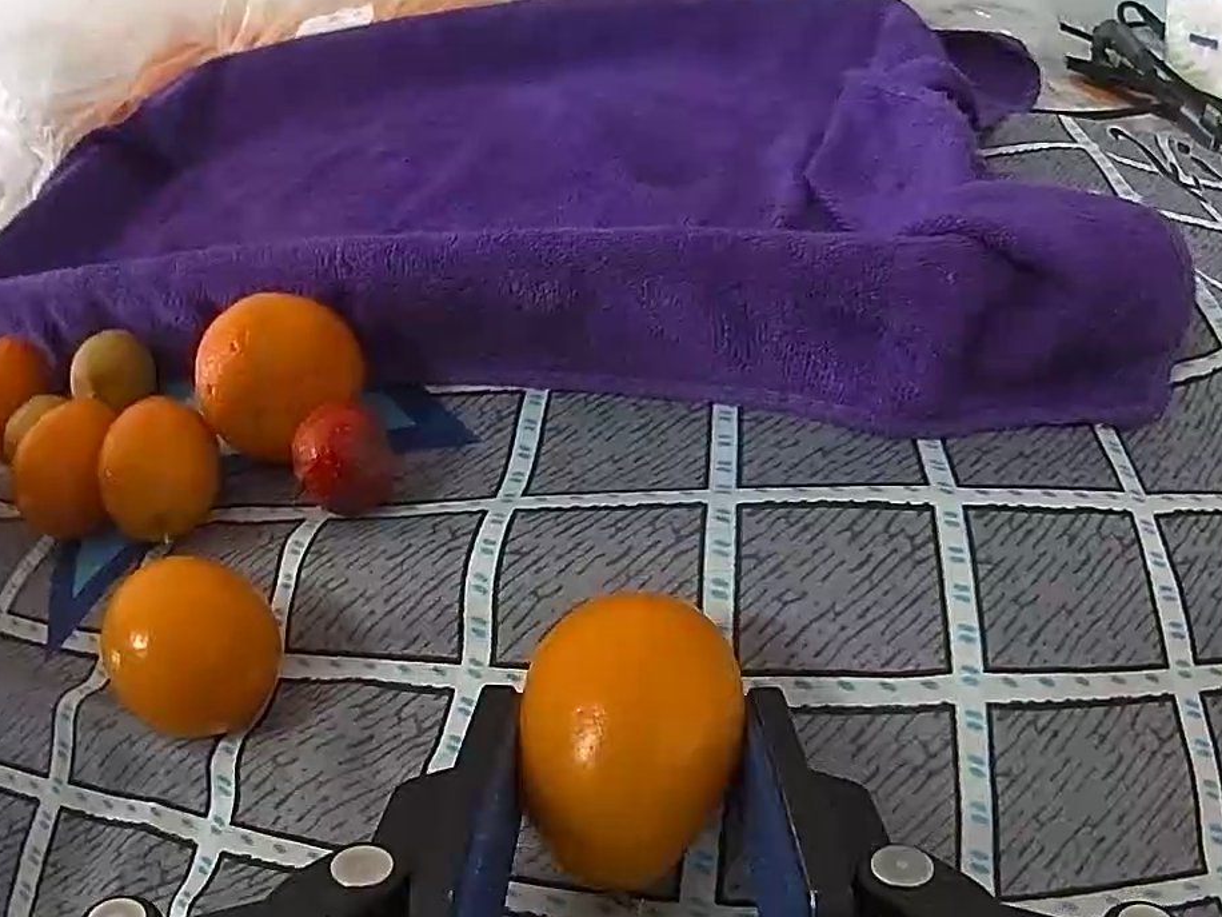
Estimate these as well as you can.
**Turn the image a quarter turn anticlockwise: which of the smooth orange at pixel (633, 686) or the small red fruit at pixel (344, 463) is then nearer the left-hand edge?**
the small red fruit

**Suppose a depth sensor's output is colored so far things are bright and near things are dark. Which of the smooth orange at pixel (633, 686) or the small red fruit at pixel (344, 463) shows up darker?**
the smooth orange

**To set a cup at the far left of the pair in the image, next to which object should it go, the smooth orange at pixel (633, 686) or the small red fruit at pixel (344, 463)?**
the small red fruit

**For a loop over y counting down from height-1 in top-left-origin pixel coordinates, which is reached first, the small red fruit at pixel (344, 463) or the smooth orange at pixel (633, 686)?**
the smooth orange

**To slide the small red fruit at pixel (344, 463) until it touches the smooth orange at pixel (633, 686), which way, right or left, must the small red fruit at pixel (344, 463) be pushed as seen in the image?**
right

